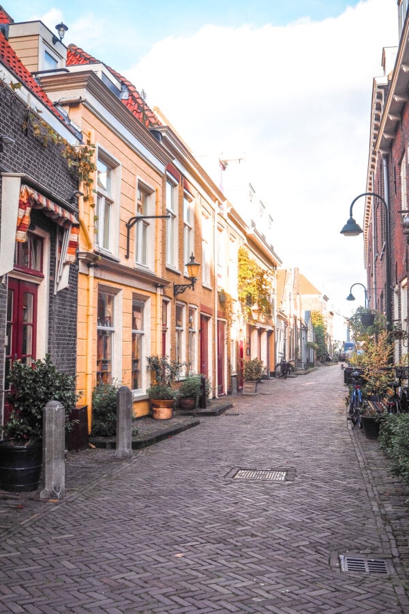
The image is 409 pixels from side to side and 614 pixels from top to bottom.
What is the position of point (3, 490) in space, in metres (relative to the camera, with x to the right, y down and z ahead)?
(-2.22, 2.03, 6.38)

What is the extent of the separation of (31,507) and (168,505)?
53.5 inches

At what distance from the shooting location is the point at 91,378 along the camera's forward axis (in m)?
10.3

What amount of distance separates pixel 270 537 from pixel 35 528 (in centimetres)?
205

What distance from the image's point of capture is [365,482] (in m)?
7.00

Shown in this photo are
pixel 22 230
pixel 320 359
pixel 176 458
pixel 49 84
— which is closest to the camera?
pixel 22 230

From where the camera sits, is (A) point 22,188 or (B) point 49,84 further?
(B) point 49,84

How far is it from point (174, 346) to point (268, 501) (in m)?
9.33

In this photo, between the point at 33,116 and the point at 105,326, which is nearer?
the point at 33,116

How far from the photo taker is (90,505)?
5.92m

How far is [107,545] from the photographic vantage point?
4.68 metres

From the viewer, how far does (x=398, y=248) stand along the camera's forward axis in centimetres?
1374

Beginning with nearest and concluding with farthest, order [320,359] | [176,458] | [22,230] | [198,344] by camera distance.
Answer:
[22,230] → [176,458] → [198,344] → [320,359]

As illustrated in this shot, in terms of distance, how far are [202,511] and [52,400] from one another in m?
2.02

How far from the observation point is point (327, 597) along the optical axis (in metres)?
3.69

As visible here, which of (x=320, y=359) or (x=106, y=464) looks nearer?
(x=106, y=464)

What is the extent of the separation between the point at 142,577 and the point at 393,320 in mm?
12175

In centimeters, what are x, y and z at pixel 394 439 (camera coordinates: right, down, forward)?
(234, 163, 711)

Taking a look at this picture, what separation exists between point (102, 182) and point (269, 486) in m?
6.96

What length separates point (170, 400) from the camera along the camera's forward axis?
12992 mm

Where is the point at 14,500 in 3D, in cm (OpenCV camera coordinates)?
(-198, 202, 603)

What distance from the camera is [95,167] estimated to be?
408 inches

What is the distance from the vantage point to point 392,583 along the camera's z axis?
3.93 m
